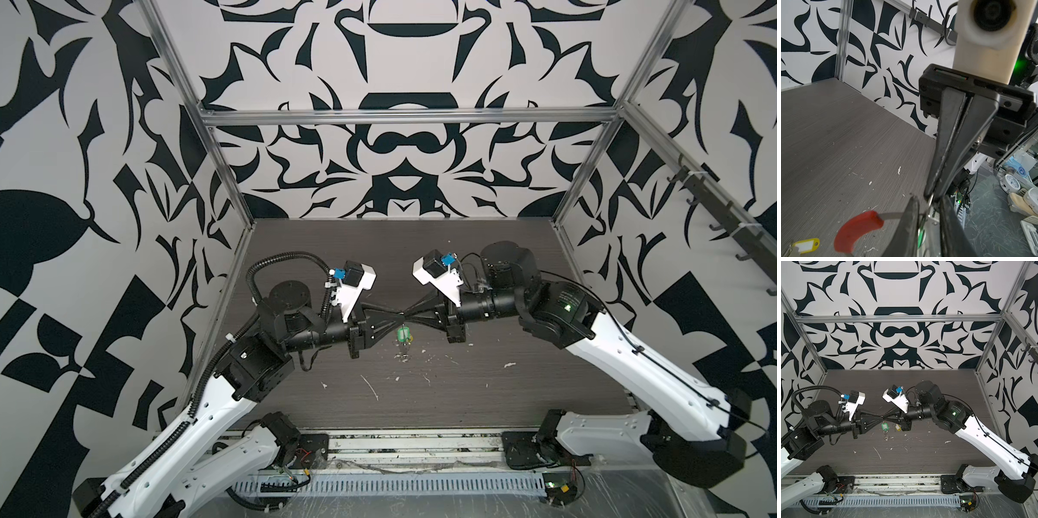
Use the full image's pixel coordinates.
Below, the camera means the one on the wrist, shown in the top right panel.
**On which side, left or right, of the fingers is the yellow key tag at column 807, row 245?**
It's left for the yellow key tag at column 807, row 245.

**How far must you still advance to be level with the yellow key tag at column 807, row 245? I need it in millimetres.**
The yellow key tag at column 807, row 245: 106 mm.

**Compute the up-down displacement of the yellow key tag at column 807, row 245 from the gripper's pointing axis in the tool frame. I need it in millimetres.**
Offset is 265 mm down.

